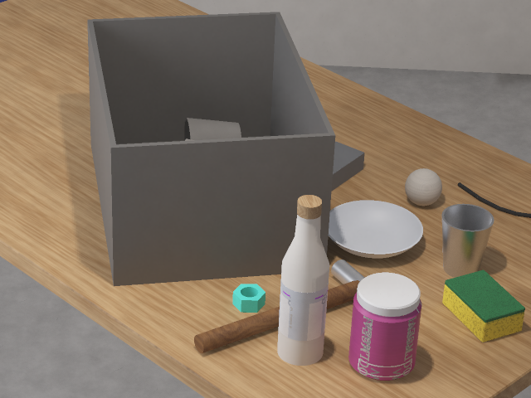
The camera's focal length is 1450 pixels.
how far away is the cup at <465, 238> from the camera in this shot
201 cm.
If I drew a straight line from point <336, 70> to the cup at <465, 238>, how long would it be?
260 cm.
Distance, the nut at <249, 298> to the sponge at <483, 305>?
31 cm.
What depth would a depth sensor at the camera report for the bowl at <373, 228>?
215 cm.
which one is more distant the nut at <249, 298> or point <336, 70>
Point <336, 70>.
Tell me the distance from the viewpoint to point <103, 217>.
214 cm.
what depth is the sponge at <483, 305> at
194 cm.
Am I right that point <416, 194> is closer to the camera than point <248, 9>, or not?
Yes.
